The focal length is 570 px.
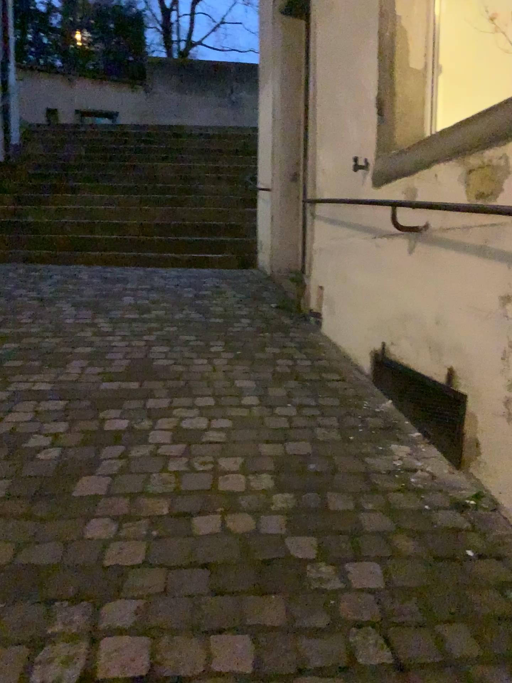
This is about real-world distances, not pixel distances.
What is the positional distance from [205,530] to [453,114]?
220 centimetres

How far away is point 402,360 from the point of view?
2.29 meters

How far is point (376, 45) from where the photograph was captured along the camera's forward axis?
8.39 ft

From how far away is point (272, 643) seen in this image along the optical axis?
3.65 ft

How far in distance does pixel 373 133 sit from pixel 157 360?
1541mm

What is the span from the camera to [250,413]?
2.20 meters

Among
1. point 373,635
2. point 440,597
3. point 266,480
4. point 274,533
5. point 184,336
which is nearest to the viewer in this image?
point 373,635

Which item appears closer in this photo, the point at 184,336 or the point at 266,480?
the point at 266,480

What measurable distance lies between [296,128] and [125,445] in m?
3.70

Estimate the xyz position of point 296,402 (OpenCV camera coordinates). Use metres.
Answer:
(0.17, 0.28, 2.32)

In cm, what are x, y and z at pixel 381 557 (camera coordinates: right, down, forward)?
(31, 54, 137)

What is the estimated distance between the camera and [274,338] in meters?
3.26

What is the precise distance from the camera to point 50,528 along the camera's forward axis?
57.5 inches

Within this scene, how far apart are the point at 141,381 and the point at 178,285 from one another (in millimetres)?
2318

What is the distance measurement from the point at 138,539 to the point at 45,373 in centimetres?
140

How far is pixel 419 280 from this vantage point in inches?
84.1

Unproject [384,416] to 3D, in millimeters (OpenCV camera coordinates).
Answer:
(506, 322, 2219)

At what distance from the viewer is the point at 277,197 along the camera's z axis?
4961 mm

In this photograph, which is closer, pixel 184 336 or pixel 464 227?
pixel 464 227

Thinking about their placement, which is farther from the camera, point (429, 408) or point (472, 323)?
point (429, 408)

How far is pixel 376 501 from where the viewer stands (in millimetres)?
1623

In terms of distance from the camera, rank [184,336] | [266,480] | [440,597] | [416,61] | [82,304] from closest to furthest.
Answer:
[440,597] < [266,480] < [416,61] < [184,336] < [82,304]

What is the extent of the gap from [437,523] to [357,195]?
191 centimetres
